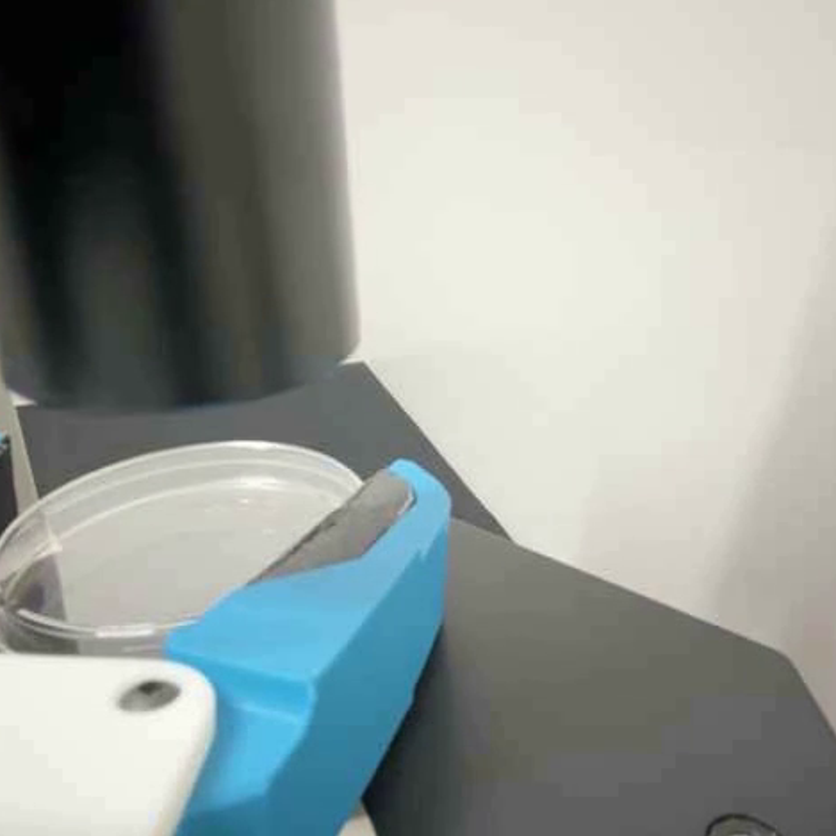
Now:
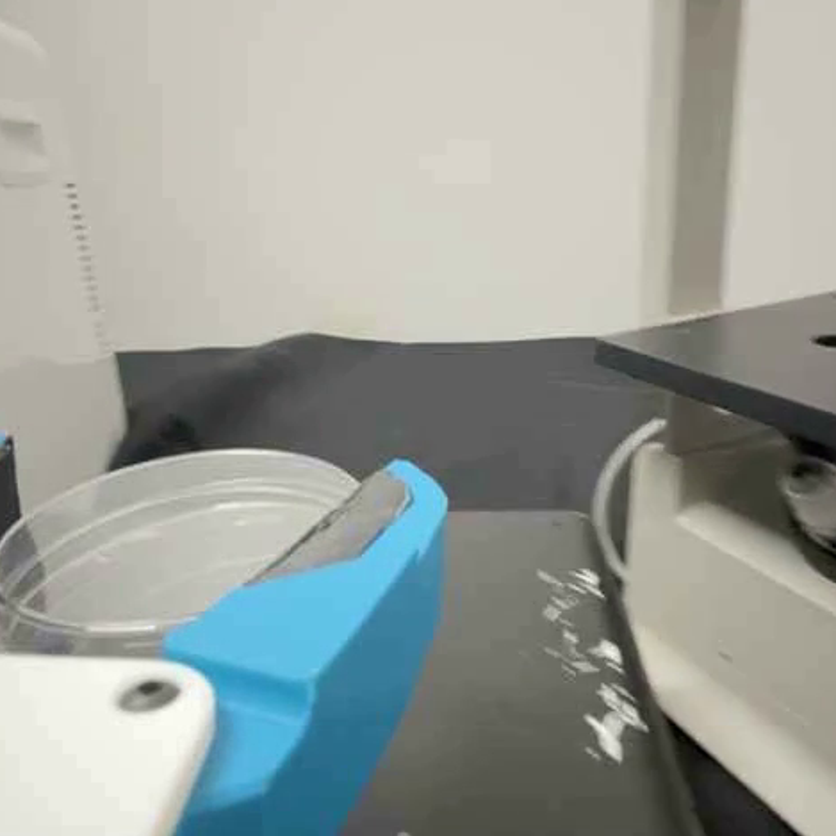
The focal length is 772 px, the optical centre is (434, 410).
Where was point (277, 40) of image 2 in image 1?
out of view
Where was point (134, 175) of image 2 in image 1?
out of view
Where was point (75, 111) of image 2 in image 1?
out of view
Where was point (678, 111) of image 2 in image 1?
out of view
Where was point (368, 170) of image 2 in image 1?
out of view
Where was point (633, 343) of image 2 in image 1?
out of view
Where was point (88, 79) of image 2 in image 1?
out of view
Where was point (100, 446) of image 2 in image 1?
out of view
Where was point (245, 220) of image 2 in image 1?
out of view
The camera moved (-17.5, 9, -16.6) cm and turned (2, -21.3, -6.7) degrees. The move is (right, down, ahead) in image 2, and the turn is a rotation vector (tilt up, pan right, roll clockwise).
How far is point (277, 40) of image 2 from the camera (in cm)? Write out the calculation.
In image 1: out of view, so can't triangulate
Depth: about 102.9 cm
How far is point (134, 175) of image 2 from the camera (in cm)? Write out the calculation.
In image 1: out of view, so can't triangulate
Depth: about 113.0 cm
